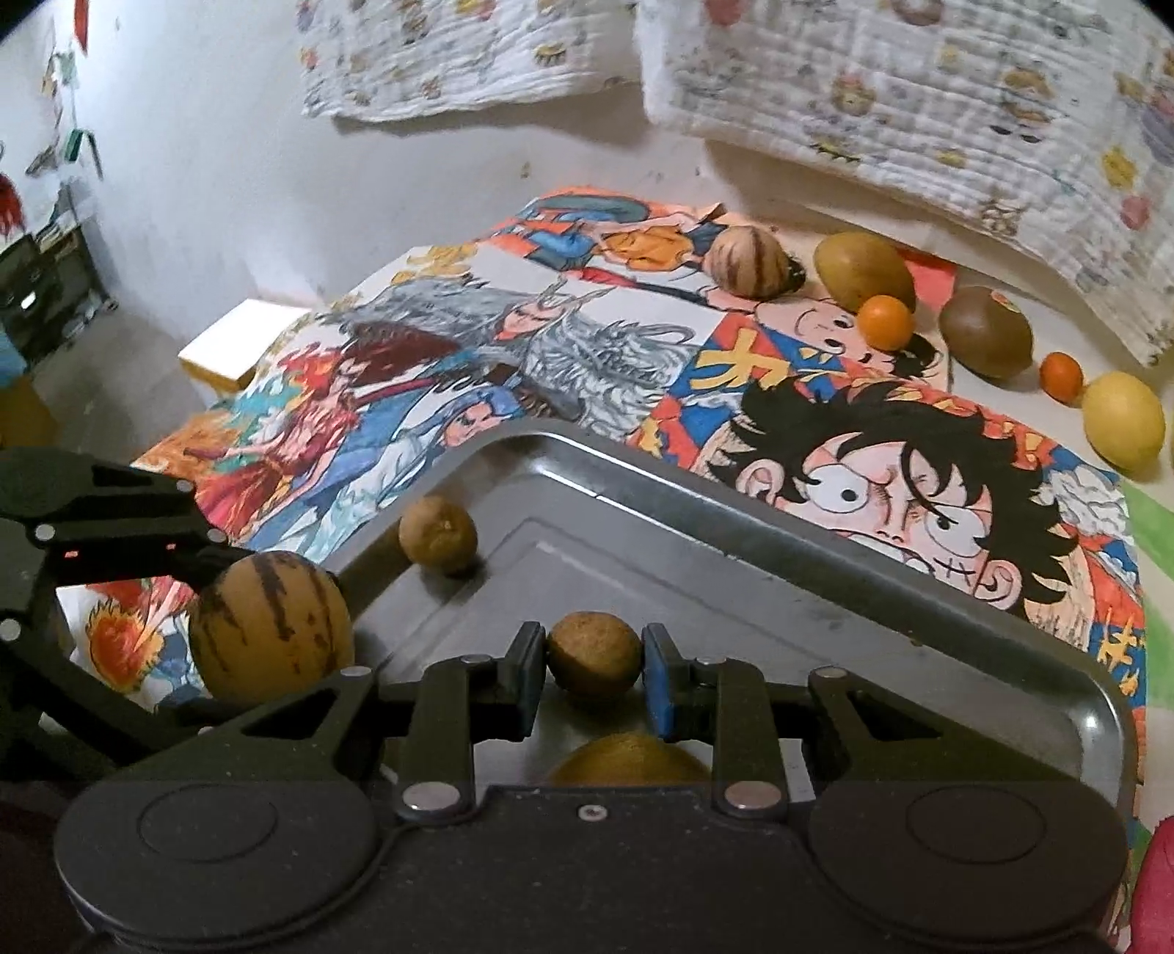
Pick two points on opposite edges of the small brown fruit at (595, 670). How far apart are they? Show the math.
Actual span ≈ 2.4 cm
Opposite edges: (595, 611), (595, 704)
Apparent span = 704 - 611 = 93 px
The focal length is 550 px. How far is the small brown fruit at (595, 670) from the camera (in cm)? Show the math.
Depth = focal length * actual span / apparent span = 550 * 2.4 / 93 = 14.2 cm
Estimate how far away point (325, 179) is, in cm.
64.4
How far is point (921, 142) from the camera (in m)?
0.258
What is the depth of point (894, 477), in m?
0.221
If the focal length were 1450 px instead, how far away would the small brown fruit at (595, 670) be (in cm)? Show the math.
Depth = focal length * actual span / apparent span = 1450 * 2.4 / 93 = 37.4 cm
